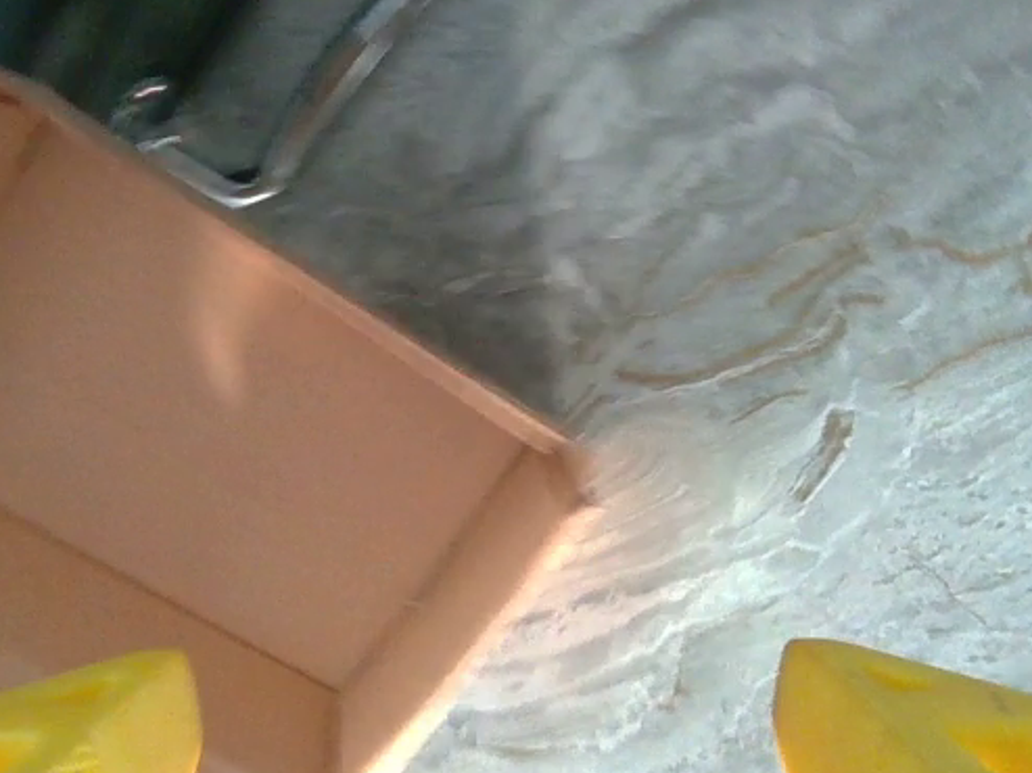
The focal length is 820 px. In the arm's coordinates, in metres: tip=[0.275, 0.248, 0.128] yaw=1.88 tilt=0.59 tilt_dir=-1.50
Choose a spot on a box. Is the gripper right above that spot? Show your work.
Box: pixel (161, 418)
Going straight down, the gripper lands at: (756, 401)
Gap right in the image ≈ -0.133 m
Gap up in the image ≈ -0.009 m
Image right, in the arm's axes = (cos(yaw), sin(yaw)) = (cos(1.88), sin(1.88)) = (-0.304, 0.953)
Image up, in the arm's axes = (-sin(yaw), cos(yaw)) = (-0.953, -0.304)
Move = gap right × image right + gap up × image up = -0.133 × (-0.304, 0.953) + (-0.009) × (-0.953, -0.304) = (0.049, -0.124) m
Goal = tip + move = (0.275, 0.248) + (0.049, -0.124) = (0.324, 0.124) m
Length of the move = √(0.049² + (-0.124)²) = 0.133 m
Lined up (within 0.02 m)? 0.133 ≥ 0.02, so no
